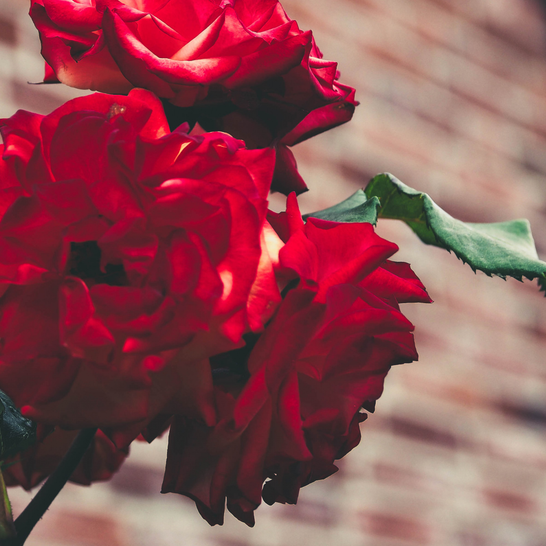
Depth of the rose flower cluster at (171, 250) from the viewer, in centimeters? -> The camera is 37.7 cm from the rose flower cluster at (171, 250).
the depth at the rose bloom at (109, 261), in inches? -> Around 15.4 in.
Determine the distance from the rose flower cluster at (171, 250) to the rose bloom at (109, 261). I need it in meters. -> Roughly 0.022 m.
